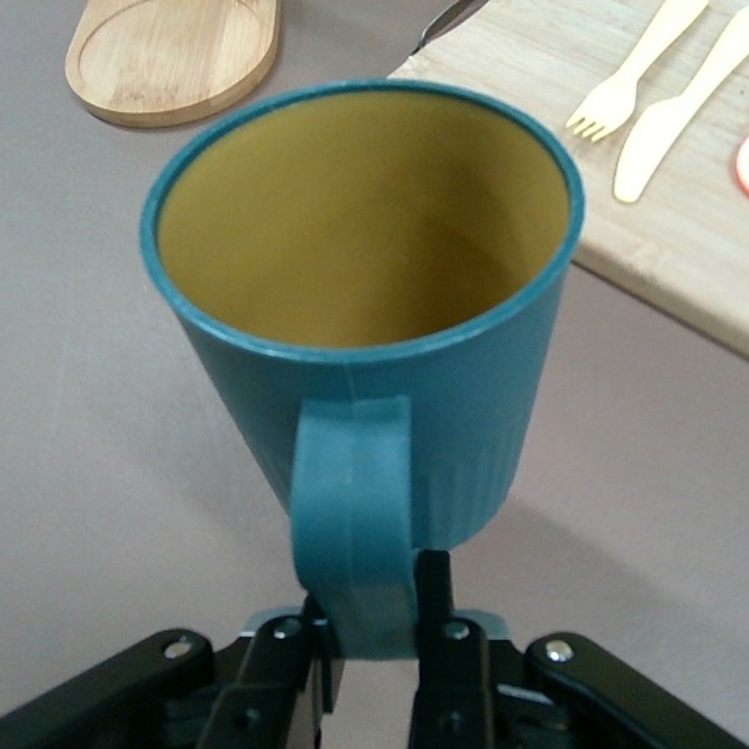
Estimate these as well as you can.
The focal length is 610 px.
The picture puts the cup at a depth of 18 cm.
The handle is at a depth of 9 cm.
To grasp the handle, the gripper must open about 2 cm.
